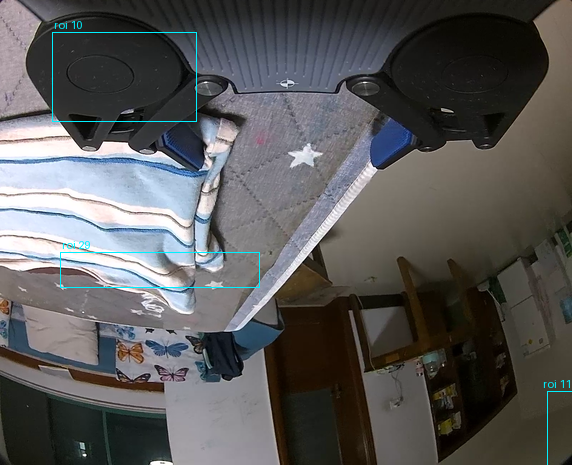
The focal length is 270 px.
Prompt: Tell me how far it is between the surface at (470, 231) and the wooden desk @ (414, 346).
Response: Close to 1.04 metres.

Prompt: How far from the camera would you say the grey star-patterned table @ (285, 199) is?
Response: The depth is 0.22 metres.

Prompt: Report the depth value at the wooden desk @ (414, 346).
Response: Estimated at 1.69 metres.

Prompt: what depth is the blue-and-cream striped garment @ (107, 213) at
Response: It's roughly 0.17 metres from the lens.

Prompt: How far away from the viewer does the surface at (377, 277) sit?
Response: 2.26 metres.

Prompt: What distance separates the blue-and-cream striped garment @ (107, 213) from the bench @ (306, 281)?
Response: I get 0.96 metres.

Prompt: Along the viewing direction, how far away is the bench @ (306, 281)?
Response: 1.07 metres from the camera.

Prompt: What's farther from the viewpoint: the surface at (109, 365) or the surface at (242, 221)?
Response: The surface at (109, 365).

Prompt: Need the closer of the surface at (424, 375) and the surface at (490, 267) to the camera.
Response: The surface at (424, 375), I think.

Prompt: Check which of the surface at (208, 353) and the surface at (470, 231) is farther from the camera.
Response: That would be the surface at (470, 231).

